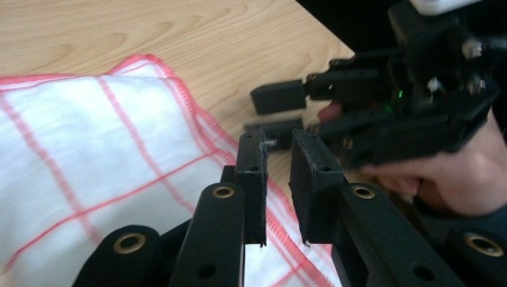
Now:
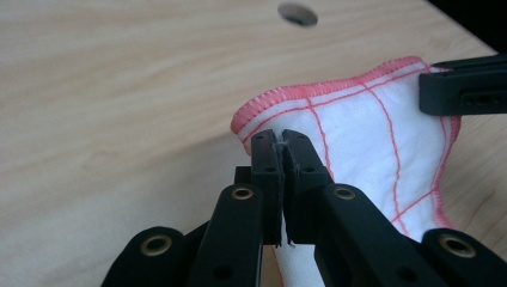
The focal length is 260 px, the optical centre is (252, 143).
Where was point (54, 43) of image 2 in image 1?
out of view
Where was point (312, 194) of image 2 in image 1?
on the gripper
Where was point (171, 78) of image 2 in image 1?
out of view
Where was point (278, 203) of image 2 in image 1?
on the gripper
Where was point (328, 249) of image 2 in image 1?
on the gripper
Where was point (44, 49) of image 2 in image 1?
out of view
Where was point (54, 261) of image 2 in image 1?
out of view
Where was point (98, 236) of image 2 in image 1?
out of view
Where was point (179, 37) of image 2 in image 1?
out of view
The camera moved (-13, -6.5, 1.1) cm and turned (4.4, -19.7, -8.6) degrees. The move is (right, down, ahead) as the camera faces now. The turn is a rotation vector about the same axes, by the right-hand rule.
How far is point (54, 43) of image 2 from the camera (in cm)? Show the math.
Match in image 1: out of view, so can't triangulate
Depth ~ 20.8 cm
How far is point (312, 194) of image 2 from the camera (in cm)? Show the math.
Match in image 1: it moves with the camera, so can't triangulate
Depth ~ 7.7 cm
